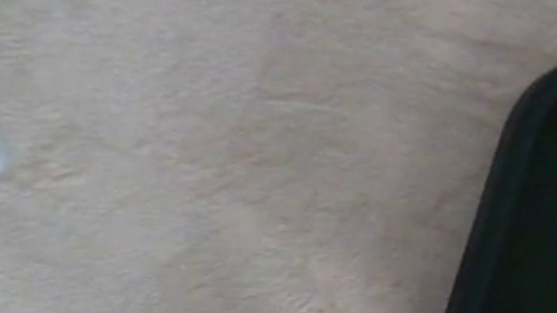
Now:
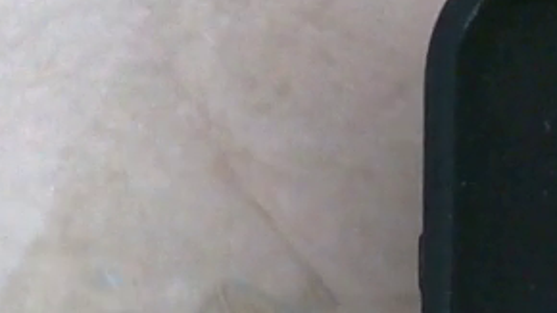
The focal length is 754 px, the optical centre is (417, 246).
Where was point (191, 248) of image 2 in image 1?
out of view
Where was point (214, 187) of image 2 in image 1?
out of view
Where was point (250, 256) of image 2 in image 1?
out of view
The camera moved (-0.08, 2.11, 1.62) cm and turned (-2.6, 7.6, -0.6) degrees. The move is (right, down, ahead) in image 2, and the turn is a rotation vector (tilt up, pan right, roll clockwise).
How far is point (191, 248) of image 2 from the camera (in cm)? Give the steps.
Same point in image 1: out of view, so can't triangulate
Depth ≈ 10.1 cm
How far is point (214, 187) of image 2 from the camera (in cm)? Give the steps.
Same point in image 1: out of view, so can't triangulate
Depth ≈ 10.0 cm
